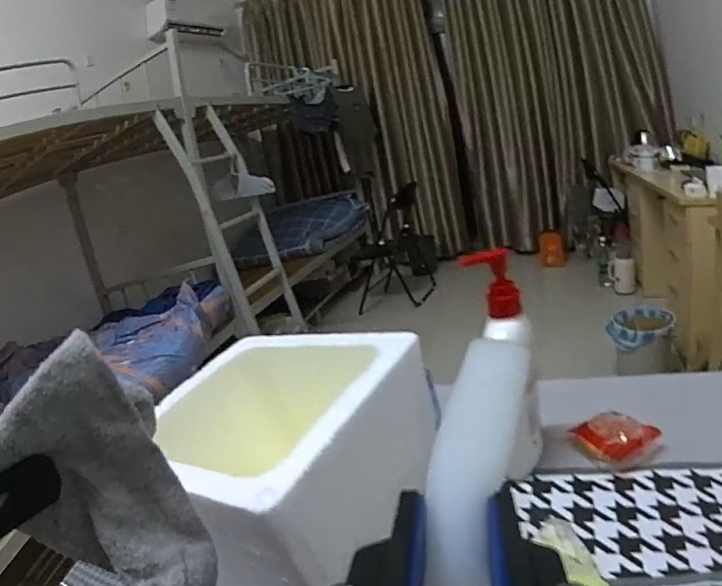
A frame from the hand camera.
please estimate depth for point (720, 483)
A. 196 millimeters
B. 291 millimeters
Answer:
B
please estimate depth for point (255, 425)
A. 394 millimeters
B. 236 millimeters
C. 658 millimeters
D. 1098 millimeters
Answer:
A
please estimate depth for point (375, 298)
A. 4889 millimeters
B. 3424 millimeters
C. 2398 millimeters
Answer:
B
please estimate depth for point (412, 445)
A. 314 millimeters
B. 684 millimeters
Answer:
A
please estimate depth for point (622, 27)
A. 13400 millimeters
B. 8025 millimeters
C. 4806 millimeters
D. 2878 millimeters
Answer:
D
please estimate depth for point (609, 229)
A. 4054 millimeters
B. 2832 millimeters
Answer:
B
